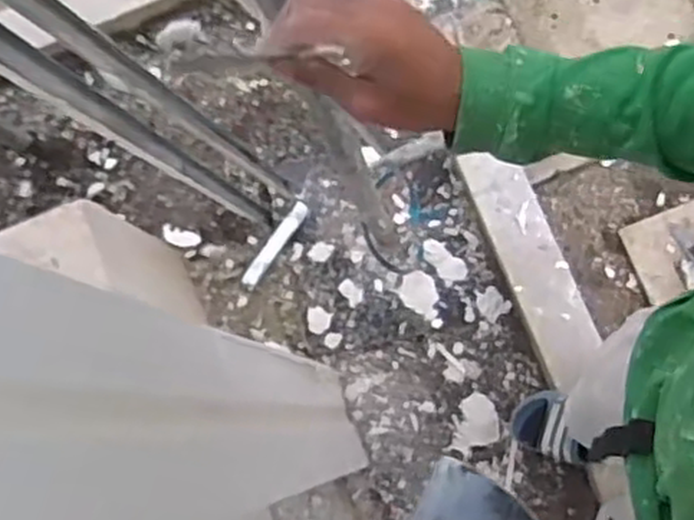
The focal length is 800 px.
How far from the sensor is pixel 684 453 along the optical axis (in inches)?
16.28

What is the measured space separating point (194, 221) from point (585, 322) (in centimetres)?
81.8

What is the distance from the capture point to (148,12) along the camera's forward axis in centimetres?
176.8

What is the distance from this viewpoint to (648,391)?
578 millimetres

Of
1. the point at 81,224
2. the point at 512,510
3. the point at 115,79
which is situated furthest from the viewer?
the point at 81,224

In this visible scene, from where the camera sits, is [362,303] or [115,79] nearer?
[115,79]

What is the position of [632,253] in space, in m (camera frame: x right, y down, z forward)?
(0.739, -0.016, 2.007)

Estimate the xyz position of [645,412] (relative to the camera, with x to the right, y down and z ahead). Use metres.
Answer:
(0.220, 0.113, 0.574)

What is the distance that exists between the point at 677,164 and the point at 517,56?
123 mm

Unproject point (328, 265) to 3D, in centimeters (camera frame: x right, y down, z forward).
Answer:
(-3.5, 1.0, 163.1)

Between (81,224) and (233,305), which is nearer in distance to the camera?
(81,224)

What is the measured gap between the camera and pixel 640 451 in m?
0.56

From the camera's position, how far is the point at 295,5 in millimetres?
456

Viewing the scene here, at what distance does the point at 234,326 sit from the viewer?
1.60 meters

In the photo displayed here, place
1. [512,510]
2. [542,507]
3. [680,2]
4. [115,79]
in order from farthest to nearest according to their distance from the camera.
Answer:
1. [680,2]
2. [542,507]
3. [115,79]
4. [512,510]

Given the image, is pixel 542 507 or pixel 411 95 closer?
pixel 411 95

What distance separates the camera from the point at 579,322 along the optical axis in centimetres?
142.8

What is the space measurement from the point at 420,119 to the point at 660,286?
5.430 ft

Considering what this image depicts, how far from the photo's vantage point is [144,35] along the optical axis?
1801 mm

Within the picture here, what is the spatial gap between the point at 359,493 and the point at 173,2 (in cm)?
110.5

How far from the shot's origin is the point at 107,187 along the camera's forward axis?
68.85 inches

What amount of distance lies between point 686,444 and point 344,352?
1210 millimetres

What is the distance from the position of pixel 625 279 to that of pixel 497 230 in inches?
26.50
